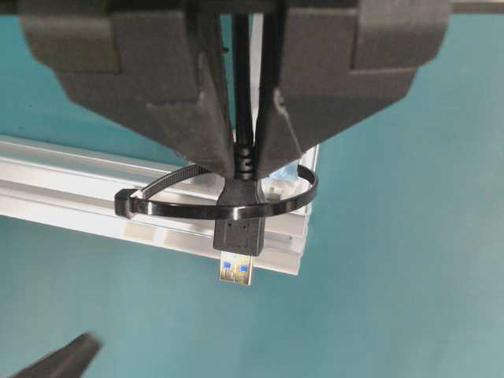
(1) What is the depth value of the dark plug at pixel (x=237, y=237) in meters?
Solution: approx. 0.167 m
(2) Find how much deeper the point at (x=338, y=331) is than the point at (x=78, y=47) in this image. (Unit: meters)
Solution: approx. 0.173 m
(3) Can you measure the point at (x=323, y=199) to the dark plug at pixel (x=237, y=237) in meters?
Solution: approx. 0.067 m
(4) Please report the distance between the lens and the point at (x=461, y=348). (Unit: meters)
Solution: approx. 0.233 m
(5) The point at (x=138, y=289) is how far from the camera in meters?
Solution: approx. 0.260 m
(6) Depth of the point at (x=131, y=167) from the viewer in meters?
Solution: approx. 0.220 m
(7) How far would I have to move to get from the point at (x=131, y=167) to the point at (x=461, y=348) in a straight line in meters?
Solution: approx. 0.169 m
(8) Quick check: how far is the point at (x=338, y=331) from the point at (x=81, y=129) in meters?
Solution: approx. 0.154 m
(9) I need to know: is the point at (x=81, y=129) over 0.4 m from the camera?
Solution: nope
